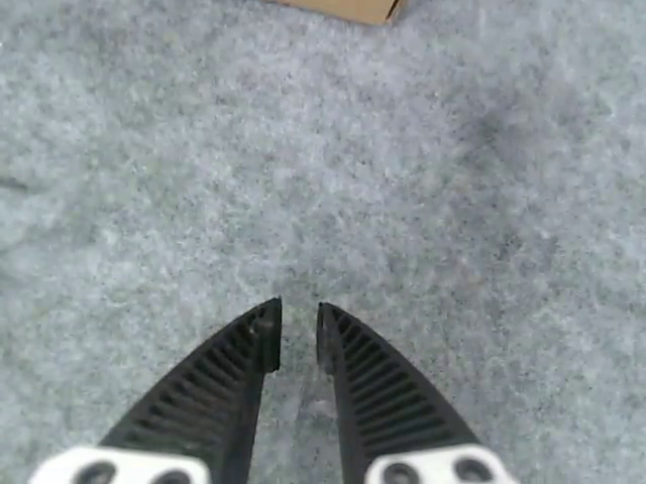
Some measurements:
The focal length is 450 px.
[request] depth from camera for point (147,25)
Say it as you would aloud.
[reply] seven inches
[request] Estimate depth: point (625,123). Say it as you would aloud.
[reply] seven inches
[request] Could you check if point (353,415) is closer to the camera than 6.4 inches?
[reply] yes
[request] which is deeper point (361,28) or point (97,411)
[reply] point (361,28)
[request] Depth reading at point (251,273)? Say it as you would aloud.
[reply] seven inches
